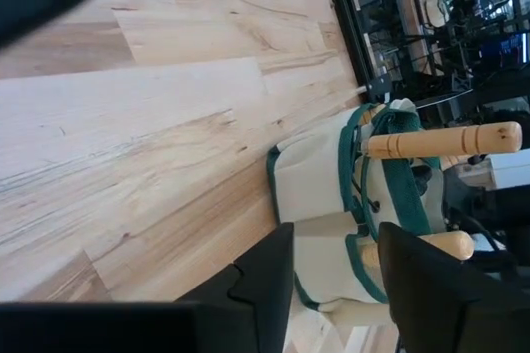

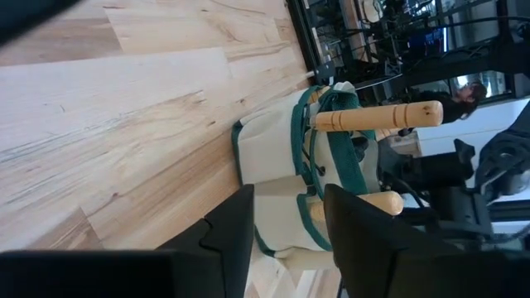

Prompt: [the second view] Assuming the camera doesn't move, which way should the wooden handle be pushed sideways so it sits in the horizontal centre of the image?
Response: Left.

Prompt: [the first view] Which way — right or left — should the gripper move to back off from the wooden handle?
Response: Left.

